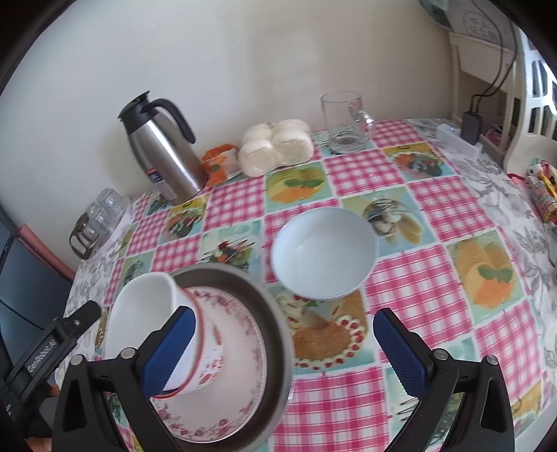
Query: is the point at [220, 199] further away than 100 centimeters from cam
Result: No
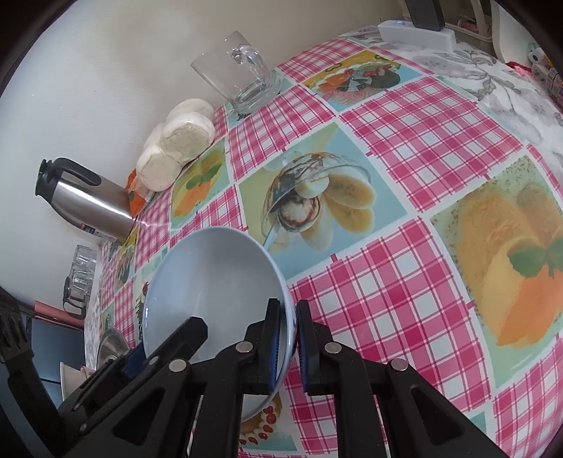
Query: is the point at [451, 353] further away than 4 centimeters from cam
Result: Yes
